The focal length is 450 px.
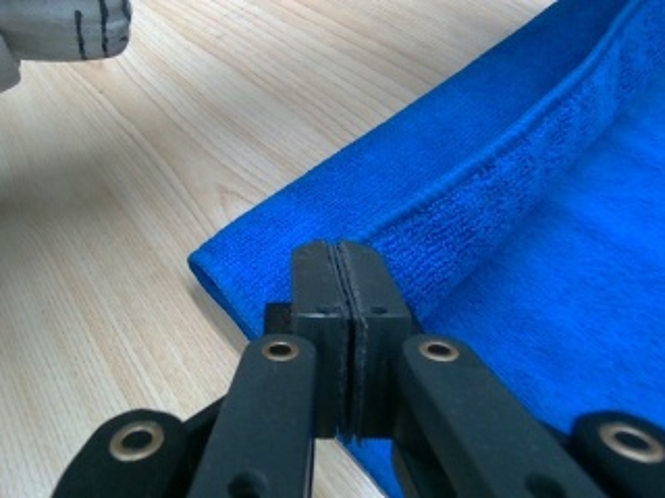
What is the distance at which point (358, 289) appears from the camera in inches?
3.36

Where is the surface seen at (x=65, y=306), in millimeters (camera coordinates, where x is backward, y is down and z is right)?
(-167, 22, -104)

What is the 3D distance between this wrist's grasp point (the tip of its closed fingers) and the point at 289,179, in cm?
9.8

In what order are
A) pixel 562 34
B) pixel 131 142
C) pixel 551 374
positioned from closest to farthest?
pixel 551 374 → pixel 131 142 → pixel 562 34

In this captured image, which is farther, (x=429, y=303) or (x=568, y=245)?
(x=568, y=245)

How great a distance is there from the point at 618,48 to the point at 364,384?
201 millimetres

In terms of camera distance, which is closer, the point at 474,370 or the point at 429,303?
the point at 474,370

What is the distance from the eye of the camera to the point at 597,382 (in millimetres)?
126

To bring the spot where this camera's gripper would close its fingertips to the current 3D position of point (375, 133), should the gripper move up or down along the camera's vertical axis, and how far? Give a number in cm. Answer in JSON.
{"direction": "up", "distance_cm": 6.0}

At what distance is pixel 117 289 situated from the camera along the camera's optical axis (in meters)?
0.171

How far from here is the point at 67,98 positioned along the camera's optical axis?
9.71 inches

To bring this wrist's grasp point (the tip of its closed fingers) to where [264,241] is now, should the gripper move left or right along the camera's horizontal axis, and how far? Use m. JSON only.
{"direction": "left", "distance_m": 0.024}

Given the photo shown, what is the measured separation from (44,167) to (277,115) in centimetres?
12.0

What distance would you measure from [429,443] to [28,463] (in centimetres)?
13.7

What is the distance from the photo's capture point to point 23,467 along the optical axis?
0.438 feet

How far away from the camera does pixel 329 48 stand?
262 mm

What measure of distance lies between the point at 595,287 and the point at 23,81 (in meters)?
0.316

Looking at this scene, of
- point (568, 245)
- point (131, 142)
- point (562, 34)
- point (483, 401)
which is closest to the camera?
point (483, 401)

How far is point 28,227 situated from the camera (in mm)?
191

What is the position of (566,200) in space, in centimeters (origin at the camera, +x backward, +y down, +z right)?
(-18.3, -1.9, 9.0)

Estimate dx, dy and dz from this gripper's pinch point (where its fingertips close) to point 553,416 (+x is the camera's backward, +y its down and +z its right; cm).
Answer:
(-0.7, 3.6, 5.7)

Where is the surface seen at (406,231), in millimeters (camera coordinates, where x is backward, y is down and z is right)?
(-145, -6, 23)

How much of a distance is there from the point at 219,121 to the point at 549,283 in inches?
6.59

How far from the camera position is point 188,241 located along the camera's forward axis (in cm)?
18.3

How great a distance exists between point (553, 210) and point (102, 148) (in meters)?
0.208

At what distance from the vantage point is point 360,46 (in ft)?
0.862

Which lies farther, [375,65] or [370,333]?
[375,65]
